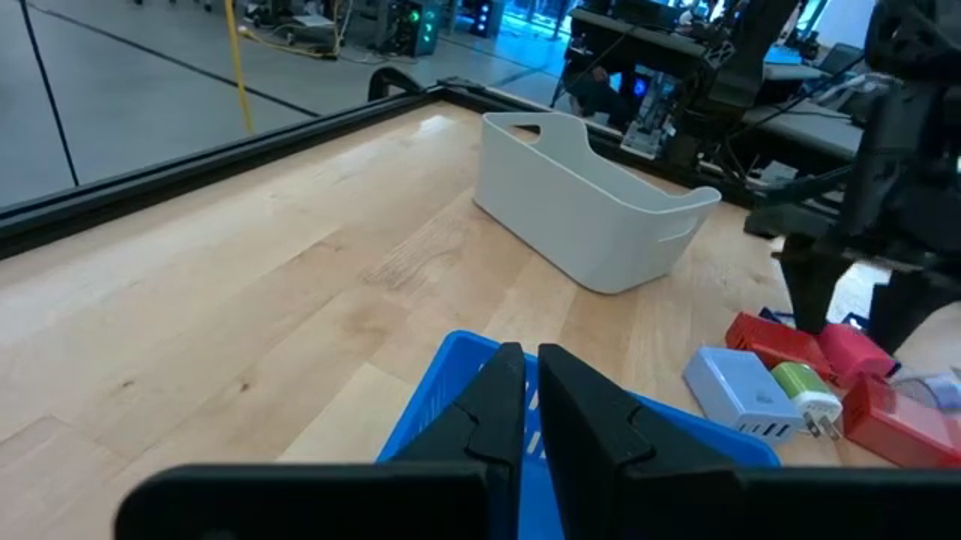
Swinging the camera left or right: which one points it more at the red charger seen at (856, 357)? Right.
From the wrist camera's view, if the gripper slides left, is it moving toward or away from the red charger? Away from.
